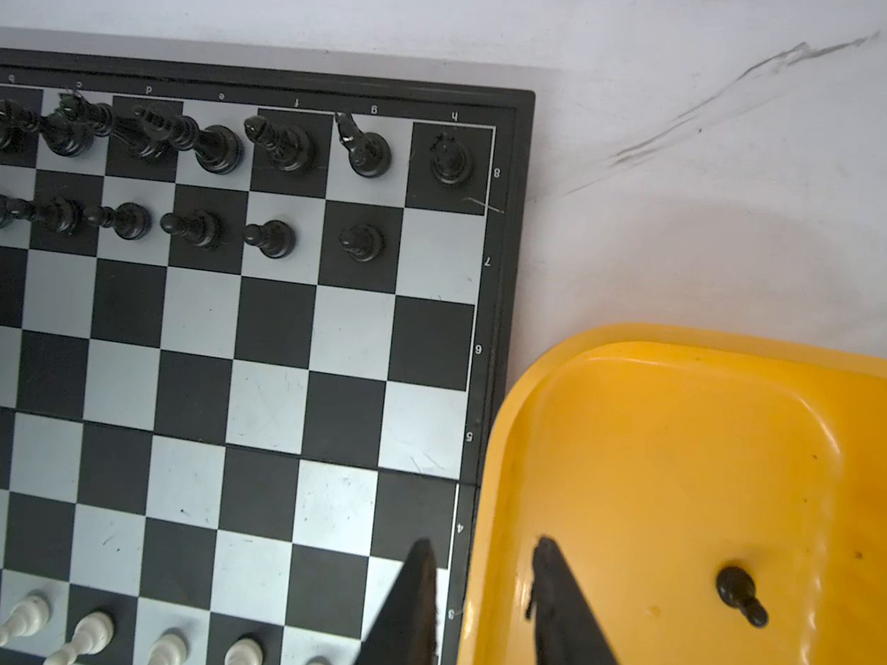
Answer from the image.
Prompt: Report the horizontal and vertical correction that brings the gripper in line with the small black plastic pawn at pixel <269, 237>. Measure in metres. No need to be exact. Digits only. Use signs: + is left and down.
Response: (0.08, -0.02)

Prompt: Advance the TCP 0.23 m along its approach direction: would it remain short of the yellow tray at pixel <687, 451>? Yes or no?
Response: No

Prompt: whats the distance to the black-and-silver checked chessboard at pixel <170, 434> from the gripper fingers
Measure in metres. No need to be exact. Digits only.
Response: 0.19

Prompt: Say the move that gets the fingers lined up with the tiny black plastic pawn at pixel <734, 584>. Measure in metres. No need to be exact. Digits only. Use signs: + is left and down.
Response: (-0.11, 0.11)

Prompt: Determine if the yellow tray is positioned left of the end effector. Yes or no?
Response: No

Prompt: Along the gripper's pointing direction, how far is the fingertip plane from the small black plastic pawn at pixel <269, 237> (metres)? No need to be exact. Digits only.
Response: 0.12

